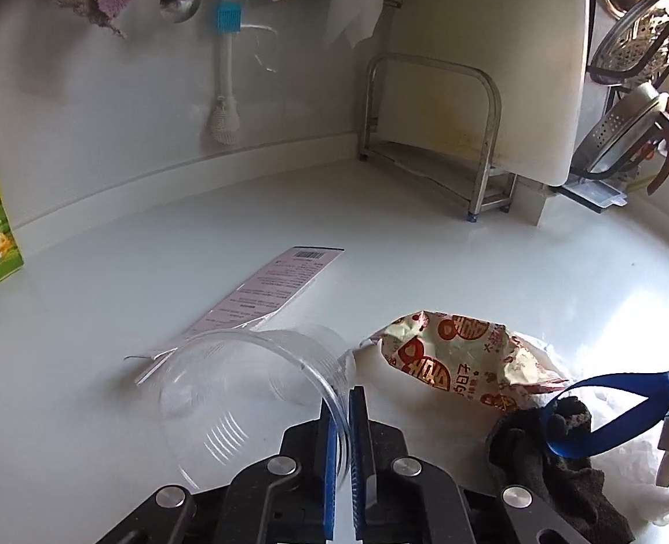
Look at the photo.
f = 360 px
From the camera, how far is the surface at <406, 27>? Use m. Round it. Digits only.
0.38
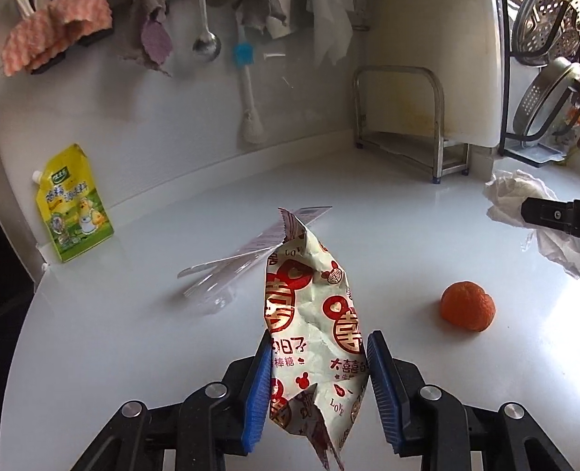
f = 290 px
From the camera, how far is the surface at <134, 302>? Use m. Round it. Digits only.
0.27
